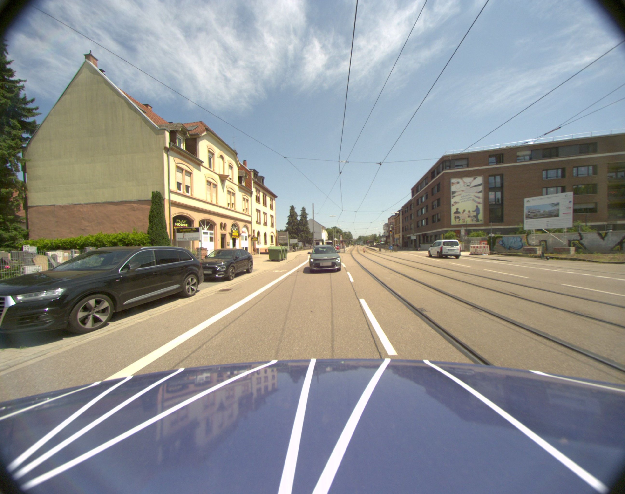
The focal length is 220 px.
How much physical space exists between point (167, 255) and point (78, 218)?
18000 mm

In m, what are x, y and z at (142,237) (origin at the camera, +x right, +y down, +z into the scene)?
(-12.12, -0.85, 15.52)

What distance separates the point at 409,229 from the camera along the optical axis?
2728 inches

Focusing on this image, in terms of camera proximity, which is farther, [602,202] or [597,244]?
[602,202]

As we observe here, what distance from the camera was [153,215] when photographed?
15.4 metres

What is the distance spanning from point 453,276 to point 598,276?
6223 mm

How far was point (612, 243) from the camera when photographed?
1737 centimetres

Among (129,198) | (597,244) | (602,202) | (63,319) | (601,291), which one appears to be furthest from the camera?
(602,202)

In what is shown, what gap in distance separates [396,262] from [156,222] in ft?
58.2

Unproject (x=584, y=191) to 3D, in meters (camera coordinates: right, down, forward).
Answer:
(42.91, -9.16, 34.72)

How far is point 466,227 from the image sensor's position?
1542 inches

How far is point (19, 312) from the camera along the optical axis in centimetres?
358

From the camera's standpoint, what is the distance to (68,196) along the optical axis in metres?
17.6

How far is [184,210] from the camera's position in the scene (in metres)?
18.4

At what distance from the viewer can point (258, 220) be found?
34989 mm

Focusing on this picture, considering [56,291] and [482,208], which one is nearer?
[56,291]

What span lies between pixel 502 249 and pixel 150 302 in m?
30.7

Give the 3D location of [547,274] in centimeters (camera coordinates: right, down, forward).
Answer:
(1093, 115, 1024)

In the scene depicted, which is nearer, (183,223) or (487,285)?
(487,285)

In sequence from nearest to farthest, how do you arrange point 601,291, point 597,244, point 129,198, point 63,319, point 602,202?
point 63,319
point 601,291
point 129,198
point 597,244
point 602,202

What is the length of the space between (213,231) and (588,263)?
96.4 feet

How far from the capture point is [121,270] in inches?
205

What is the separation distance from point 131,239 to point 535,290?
2157cm
